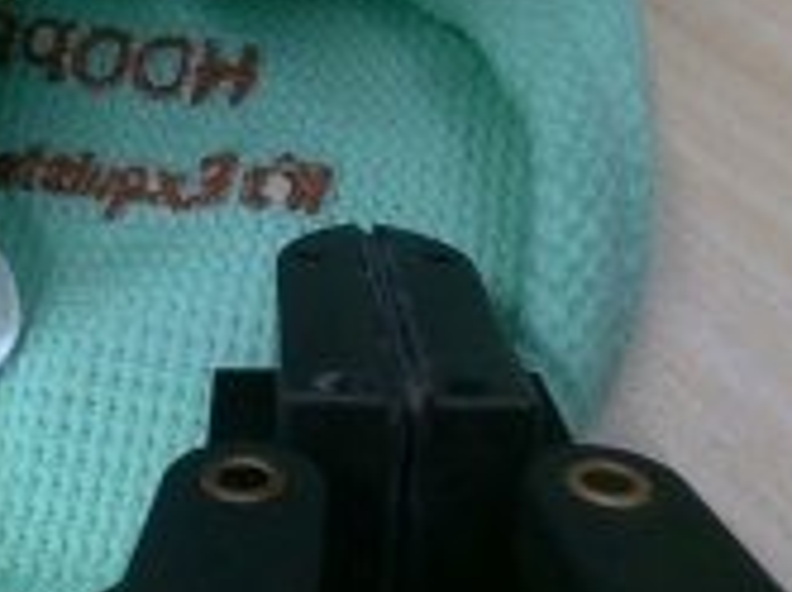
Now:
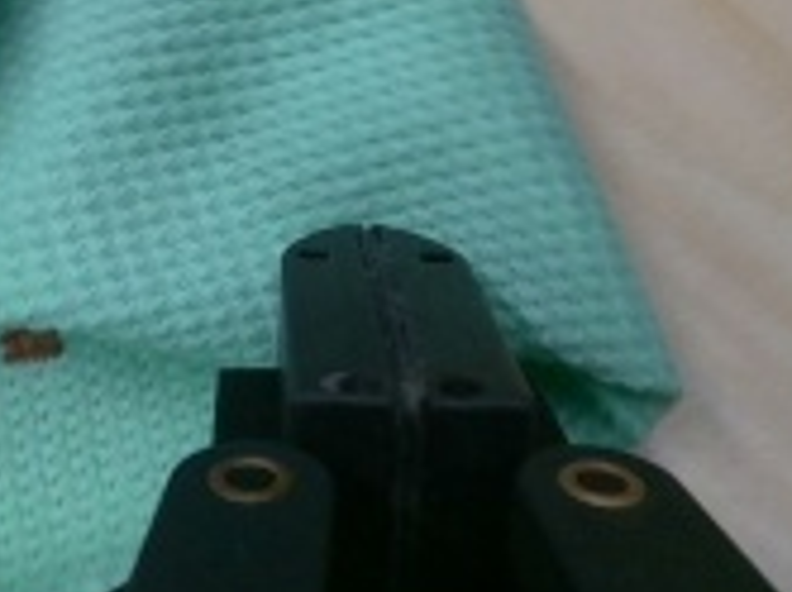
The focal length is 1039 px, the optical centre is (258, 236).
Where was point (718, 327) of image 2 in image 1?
out of view
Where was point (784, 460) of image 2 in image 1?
out of view
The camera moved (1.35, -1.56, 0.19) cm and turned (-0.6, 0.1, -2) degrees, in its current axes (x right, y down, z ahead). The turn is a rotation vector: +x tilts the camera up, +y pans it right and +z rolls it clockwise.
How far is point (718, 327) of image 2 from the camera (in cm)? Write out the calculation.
Match in image 1: out of view, so can't triangulate
Depth by eye ~ 11.5 cm
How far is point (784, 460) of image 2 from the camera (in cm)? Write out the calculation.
Match in image 1: out of view, so can't triangulate
Depth by eye ~ 10.9 cm
